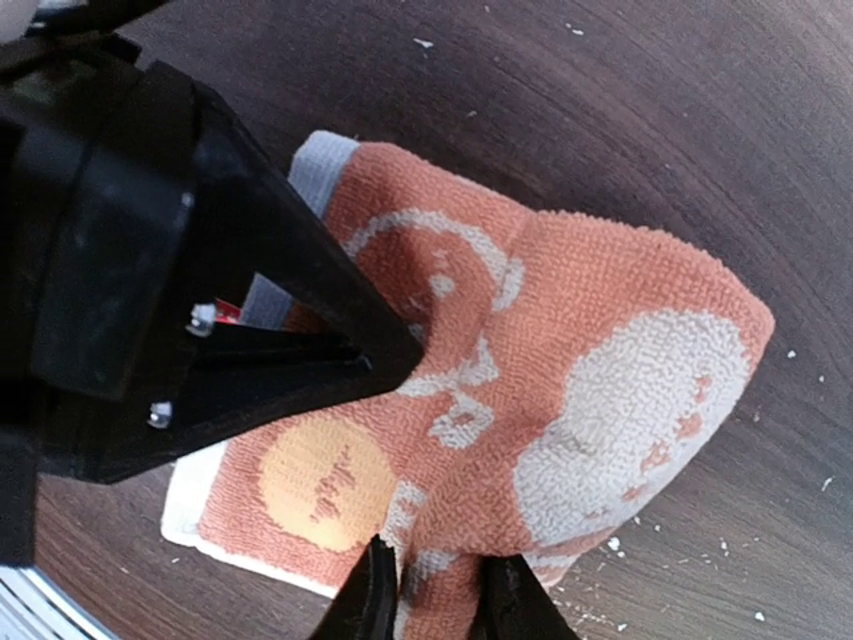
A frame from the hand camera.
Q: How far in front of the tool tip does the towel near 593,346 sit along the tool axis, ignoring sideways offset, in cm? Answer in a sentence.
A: The forward offset of the towel near 593,346 from the gripper's fingertips along the tool axis is 1.2cm.
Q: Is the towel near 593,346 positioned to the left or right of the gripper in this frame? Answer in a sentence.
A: Measured against the claw, the towel near 593,346 lies right.
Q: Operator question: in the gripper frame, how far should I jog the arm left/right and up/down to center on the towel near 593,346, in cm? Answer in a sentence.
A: In the gripper's own frame, pointing the fingers straight at the towel near 593,346 calls for a shift of 2.9cm to the right and 4.8cm up.
